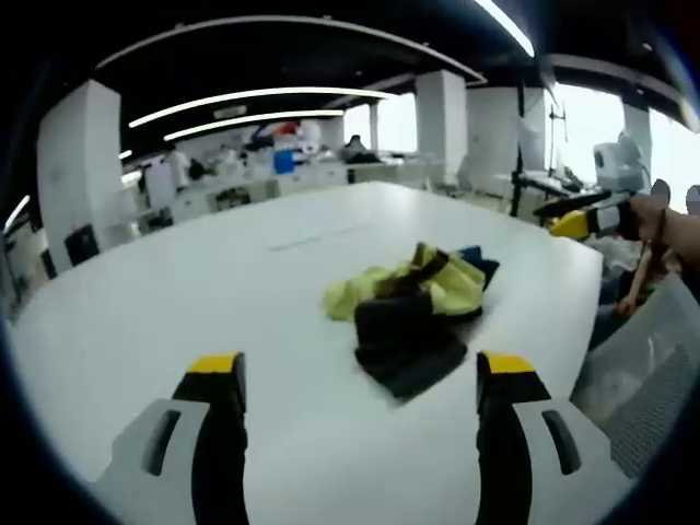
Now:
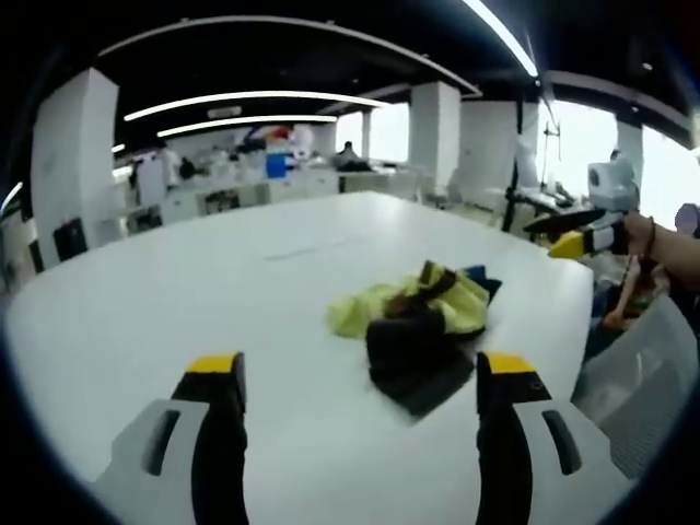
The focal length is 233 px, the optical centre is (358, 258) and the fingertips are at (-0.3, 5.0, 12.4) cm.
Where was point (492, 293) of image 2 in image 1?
[489, 275]
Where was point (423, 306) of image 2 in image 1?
[415, 288]
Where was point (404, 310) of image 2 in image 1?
[394, 290]
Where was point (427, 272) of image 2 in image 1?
[419, 254]
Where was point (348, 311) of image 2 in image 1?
[341, 294]
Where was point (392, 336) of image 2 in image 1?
[382, 317]
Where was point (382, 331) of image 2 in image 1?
[371, 312]
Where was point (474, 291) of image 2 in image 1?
[468, 272]
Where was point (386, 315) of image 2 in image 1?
[377, 296]
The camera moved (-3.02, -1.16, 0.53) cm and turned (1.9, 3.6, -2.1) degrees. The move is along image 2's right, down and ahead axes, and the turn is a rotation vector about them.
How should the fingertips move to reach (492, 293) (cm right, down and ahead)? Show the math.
In image 1: (489, 275)
Lens distortion: too large to triangulate
Estimated depth ≈ 29.7 cm
Right of the camera ≈ 19.5 cm
Down from the camera ≈ 5.2 cm
From the fingertips = (right, down, depth) - fingertips = (19.5, 5.2, 29.7) - (-0.3, 5.0, 12.4) = (19.8, 0.2, 17.3) cm
Is that point where the fingertips would close? no
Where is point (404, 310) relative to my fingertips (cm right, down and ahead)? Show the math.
In image 1: (394, 290)
Lens distortion: small
Corrected for the turn = (394, 290) rotated by (-1.9, -3.6, 2.1) degrees = (378, 299)
Shift in x = 378 - 404 = -26 px
Pixels from centre = 378 - 358 = 20 px
Depth = (focal length * move right - pixels from centre * move ahead) / shift = (233 * (-3.02) - 20 * 0.53) / (-26) = (-703.66 - 10.6) / (-26) = -714.26 / (-26) = 27.5 cm
Right of the camera ≈ 5.5 cm
Down from the camera ≈ 6.3 cm
From the fingertips = (right, down, depth) - fingertips = (5.5, 6.3, 27.5) - (-0.3, 5.0, 12.4) = (5.8, 1.3, 15.1) cm
Is that point where the fingertips would close? no
